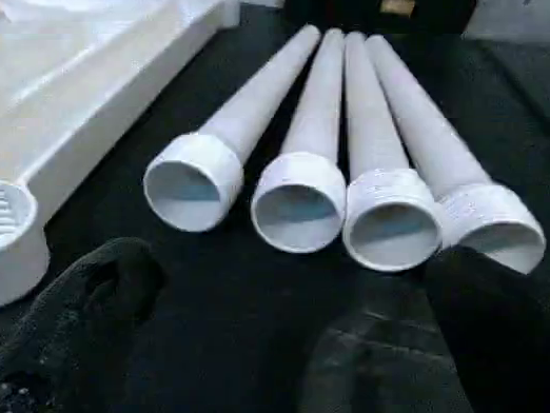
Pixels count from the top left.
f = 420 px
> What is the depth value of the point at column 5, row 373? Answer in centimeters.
6.0 cm
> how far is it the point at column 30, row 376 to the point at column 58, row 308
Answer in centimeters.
1.4 cm
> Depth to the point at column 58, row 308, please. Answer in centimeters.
7.3 cm
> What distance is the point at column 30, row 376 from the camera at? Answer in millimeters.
61 mm
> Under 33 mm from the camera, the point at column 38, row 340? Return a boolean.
false
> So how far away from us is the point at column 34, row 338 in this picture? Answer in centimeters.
6.6 cm
